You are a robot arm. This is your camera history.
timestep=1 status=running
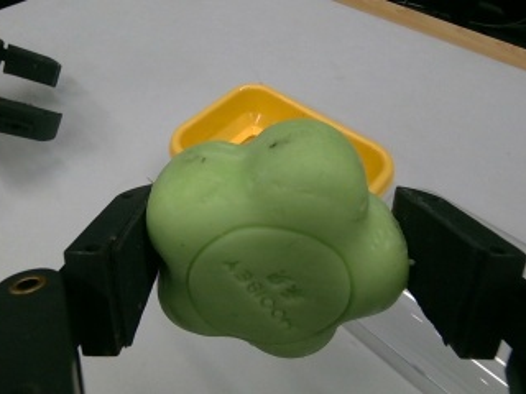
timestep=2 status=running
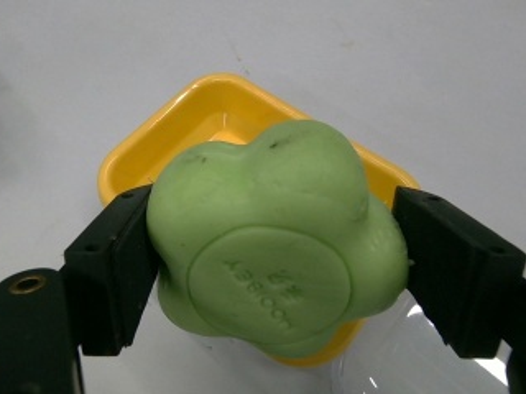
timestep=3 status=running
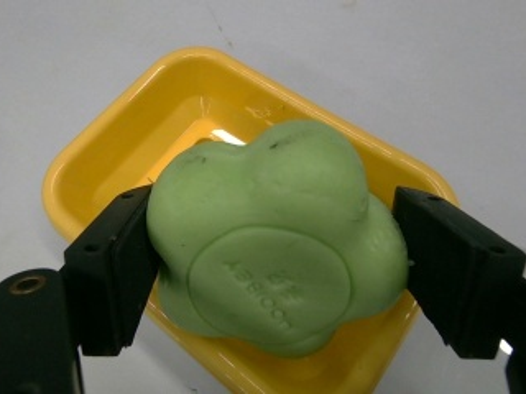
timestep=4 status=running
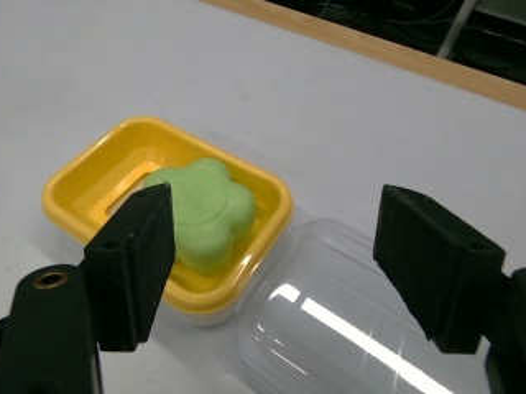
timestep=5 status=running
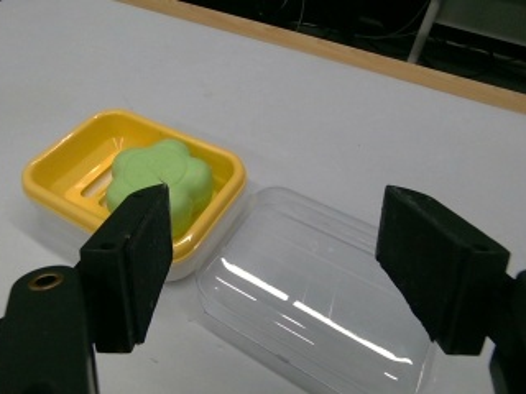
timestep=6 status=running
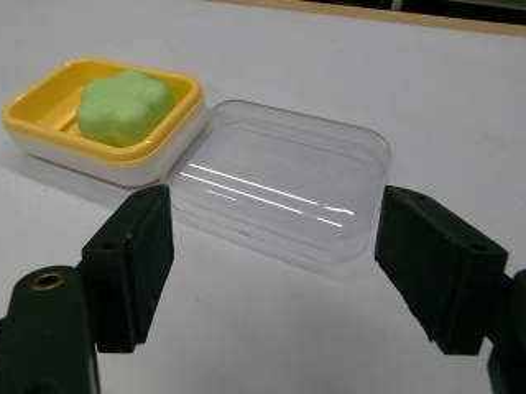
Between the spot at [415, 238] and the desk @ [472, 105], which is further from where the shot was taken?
the desk @ [472, 105]
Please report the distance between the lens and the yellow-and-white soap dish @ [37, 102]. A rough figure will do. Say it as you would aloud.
two hundred sixty-one millimetres
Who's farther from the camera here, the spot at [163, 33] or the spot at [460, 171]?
the spot at [163, 33]
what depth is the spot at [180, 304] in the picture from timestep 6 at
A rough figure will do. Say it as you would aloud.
one hundred eighty-three millimetres
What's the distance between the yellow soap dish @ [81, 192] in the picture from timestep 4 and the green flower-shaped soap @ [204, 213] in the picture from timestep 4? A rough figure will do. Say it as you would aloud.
ninety-one millimetres
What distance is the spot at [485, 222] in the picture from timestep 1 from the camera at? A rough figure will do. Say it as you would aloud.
two hundred forty-one millimetres
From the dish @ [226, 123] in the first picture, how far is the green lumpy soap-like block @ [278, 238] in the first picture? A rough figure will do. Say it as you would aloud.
two hundred six millimetres
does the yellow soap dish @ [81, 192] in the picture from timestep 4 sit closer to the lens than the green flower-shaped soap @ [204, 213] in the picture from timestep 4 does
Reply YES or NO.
NO
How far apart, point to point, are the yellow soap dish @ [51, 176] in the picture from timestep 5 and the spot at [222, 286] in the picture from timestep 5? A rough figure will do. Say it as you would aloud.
one hundred thirty-eight millimetres
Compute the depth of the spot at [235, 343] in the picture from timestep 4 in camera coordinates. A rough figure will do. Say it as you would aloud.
one hundred eighty-seven millimetres
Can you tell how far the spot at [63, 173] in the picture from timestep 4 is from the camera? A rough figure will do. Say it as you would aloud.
two hundred three millimetres
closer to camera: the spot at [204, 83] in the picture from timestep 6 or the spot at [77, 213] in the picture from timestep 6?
the spot at [77, 213] in the picture from timestep 6
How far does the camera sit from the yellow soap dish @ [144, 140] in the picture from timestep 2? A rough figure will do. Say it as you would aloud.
one hundred sixty-eight millimetres
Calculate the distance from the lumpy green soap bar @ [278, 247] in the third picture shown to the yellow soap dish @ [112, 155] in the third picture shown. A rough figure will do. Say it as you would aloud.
ninety-seven millimetres
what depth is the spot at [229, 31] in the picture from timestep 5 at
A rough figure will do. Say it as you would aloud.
four hundred twenty-five millimetres
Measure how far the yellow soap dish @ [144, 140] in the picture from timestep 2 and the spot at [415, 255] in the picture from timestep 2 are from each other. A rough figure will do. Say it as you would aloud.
one hundred thirty millimetres
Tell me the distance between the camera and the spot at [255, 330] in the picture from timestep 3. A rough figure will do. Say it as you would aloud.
eighty-three millimetres
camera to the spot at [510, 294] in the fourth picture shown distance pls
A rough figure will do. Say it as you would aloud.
sixty-nine millimetres
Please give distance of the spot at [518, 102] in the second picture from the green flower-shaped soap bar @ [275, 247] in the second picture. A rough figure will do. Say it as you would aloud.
two hundred fourteen millimetres
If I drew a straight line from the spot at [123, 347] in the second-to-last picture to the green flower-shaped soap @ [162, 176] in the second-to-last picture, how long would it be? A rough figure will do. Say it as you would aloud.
one hundred forty-seven millimetres
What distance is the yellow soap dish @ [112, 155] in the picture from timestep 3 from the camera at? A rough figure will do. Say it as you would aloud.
one hundred forty millimetres
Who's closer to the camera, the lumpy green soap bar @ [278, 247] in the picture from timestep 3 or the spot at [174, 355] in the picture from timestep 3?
the lumpy green soap bar @ [278, 247] in the picture from timestep 3
